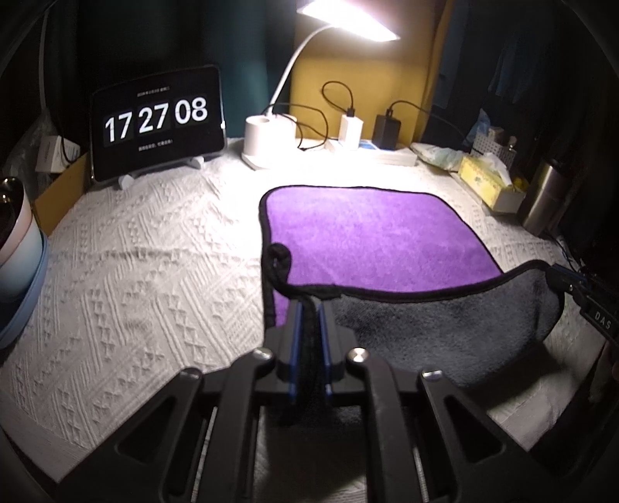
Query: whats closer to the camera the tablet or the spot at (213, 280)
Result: The spot at (213, 280)
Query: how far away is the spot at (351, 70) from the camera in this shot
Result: 35.7 centimeters
